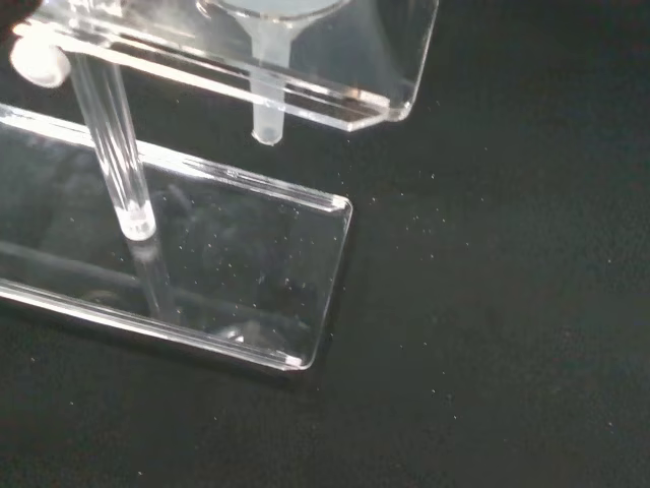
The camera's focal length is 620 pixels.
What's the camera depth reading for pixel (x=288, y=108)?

It's about 5.5 inches away.

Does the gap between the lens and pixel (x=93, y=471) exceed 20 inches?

No.

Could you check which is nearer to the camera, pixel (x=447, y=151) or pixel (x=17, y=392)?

Pretty sure it's pixel (x=17, y=392).

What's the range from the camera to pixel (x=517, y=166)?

Pixel (x=517, y=166) sits about 14.2 inches away.

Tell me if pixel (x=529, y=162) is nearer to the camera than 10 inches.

No.

